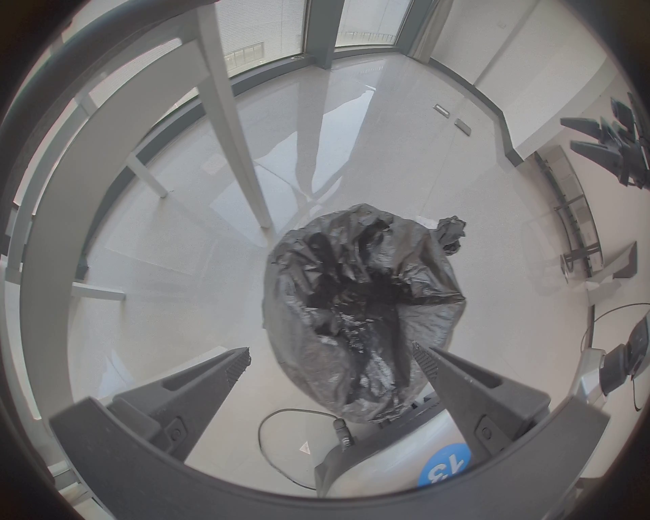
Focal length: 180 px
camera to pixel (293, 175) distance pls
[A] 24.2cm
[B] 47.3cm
B
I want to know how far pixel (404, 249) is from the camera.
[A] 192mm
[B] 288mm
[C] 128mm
A
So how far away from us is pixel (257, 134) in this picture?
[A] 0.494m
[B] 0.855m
A
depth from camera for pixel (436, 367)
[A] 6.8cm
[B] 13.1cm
A
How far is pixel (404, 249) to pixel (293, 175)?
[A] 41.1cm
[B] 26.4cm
A
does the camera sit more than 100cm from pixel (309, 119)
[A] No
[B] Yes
A
